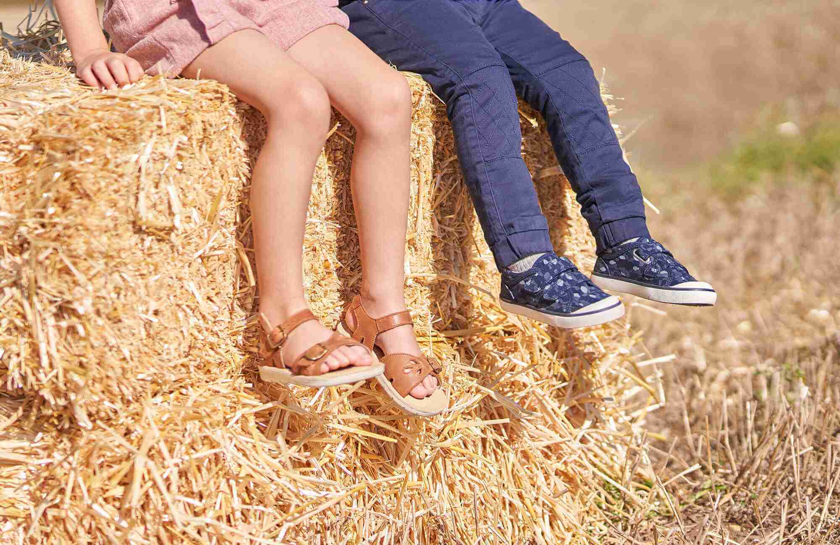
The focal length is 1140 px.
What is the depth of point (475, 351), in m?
1.751
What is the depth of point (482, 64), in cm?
160.0
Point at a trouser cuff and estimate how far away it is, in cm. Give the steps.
Pixel: (521, 246)
Endpoints: (493, 256), (550, 237)
Span in pixels = sqrt((550 - 493)^2 + (256 - 237)^2) = 60 px
Real span ≈ 8.2 cm
Distance from the camera = focal length * real span / span in pixels = 1140 * 8.2 / 60 = 155.8 cm
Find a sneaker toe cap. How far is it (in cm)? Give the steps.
Pixel: (599, 305)
Endpoints: (572, 313), (620, 299)
Span in pixels = sqrt((620 - 572)^2 + (313 - 299)^2) = 50 px
Real span ≈ 6.6 cm
Distance from the camera = focal length * real span / span in pixels = 1140 * 6.6 / 50 = 150.5 cm
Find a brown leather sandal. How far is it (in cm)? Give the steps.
Pixel: (307, 358)
Endpoints: (260, 343), (381, 373)
Span in pixels = sqrt((381 - 260)^2 + (373 - 343)^2) = 125 px
Real span ≈ 15.6 cm
Distance from the camera = focal length * real span / span in pixels = 1140 * 15.6 / 125 = 142.3 cm
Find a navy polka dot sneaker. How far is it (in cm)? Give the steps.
Pixel: (557, 295)
Endpoints: (501, 282), (623, 310)
Span in pixels = sqrt((623 - 501)^2 + (310 - 282)^2) = 125 px
Real span ≈ 16.8 cm
Distance from the camera = focal length * real span / span in pixels = 1140 * 16.8 / 125 = 153.2 cm
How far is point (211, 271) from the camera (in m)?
1.486
